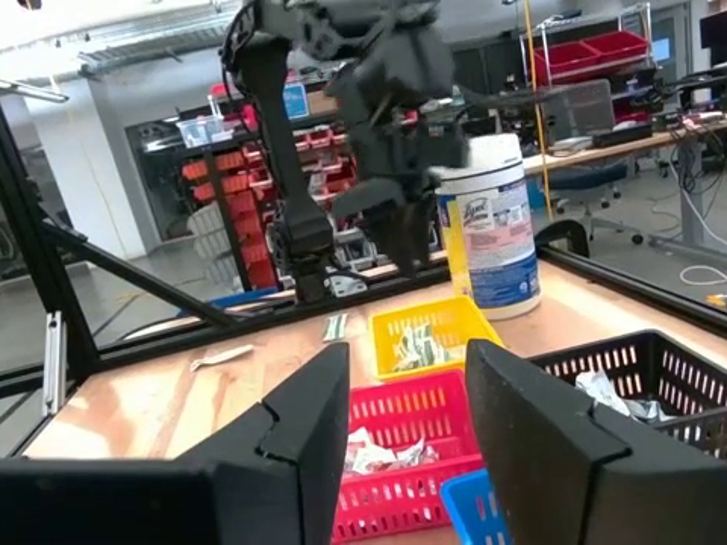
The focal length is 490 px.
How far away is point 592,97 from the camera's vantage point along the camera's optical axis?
3.38 m

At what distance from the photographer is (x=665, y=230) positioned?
10.240ft

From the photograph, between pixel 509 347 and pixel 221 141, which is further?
pixel 221 141

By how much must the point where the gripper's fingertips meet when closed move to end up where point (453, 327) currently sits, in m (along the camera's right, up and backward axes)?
(0.088, -0.041, -0.424)

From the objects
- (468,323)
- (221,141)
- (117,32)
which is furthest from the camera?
(117,32)

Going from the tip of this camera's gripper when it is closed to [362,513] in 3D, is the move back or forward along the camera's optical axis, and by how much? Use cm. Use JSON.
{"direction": "forward", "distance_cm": 19.6}

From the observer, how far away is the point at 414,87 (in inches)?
15.50

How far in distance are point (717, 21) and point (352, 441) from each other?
5.29 metres

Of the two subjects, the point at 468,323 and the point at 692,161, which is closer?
the point at 468,323

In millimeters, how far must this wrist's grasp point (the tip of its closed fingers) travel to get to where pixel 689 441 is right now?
269

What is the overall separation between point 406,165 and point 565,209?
3.47 meters

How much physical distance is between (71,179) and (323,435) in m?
5.22

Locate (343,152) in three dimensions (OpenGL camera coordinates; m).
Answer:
(-0.094, 0.555, -2.276)

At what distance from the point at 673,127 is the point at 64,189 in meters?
4.74

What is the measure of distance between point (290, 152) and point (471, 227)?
29.1 centimetres

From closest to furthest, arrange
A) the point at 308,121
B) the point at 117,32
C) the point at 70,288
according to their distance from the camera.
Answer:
the point at 70,288, the point at 308,121, the point at 117,32

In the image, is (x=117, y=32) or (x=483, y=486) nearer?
(x=483, y=486)

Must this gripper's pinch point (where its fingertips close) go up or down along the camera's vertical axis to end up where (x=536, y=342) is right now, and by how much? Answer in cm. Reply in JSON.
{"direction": "down", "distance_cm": 5.5}

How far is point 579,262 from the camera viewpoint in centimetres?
68.4

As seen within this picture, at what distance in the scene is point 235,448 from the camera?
60 mm

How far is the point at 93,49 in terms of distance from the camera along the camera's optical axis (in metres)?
4.14

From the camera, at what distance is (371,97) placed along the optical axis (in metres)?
0.43

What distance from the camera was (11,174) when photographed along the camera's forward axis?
0.65 m

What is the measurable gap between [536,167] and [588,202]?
1697 mm

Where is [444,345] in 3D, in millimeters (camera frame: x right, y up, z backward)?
(88, -80, -538)

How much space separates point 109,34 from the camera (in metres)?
4.10

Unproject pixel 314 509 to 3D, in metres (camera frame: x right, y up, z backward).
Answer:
(-0.007, -0.033, -0.067)
